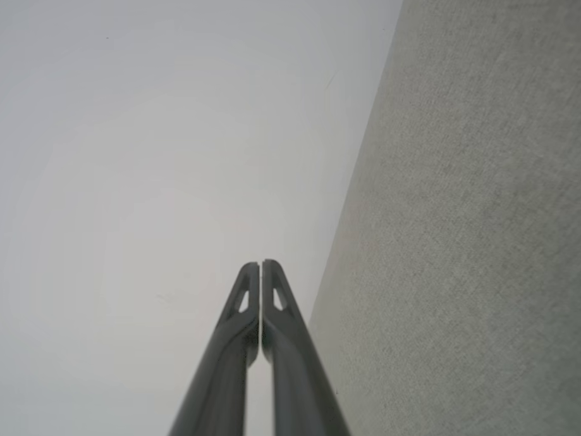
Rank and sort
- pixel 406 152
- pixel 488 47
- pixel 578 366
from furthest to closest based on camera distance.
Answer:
pixel 406 152 > pixel 488 47 > pixel 578 366

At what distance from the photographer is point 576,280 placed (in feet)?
0.444

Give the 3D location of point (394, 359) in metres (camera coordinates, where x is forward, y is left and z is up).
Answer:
(0.258, -0.083, -0.113)

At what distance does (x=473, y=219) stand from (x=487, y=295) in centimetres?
4.3

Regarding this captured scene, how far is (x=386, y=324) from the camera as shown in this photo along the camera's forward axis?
0.274 meters

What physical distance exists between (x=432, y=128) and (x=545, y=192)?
105 millimetres

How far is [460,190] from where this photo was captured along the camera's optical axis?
0.204 m

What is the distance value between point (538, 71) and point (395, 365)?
0.710 feet

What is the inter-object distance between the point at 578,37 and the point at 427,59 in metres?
0.131

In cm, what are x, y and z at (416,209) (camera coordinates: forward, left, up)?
(24.7, -9.5, 0.7)

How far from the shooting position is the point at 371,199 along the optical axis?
33.3cm

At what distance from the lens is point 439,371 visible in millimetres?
209

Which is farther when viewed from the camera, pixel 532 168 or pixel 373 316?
pixel 373 316

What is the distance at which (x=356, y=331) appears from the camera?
33.3 centimetres

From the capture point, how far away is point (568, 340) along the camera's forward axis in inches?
5.40

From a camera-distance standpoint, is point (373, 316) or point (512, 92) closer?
point (512, 92)

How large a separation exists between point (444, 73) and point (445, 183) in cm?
8.2

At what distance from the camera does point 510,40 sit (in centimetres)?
17.5

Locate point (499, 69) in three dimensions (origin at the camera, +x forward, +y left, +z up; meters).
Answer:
(0.182, -0.116, 0.083)

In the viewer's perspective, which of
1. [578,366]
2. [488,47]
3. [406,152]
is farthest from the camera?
[406,152]

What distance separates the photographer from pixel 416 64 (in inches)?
10.84

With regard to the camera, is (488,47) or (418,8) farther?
(418,8)

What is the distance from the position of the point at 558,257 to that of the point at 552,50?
9.6cm
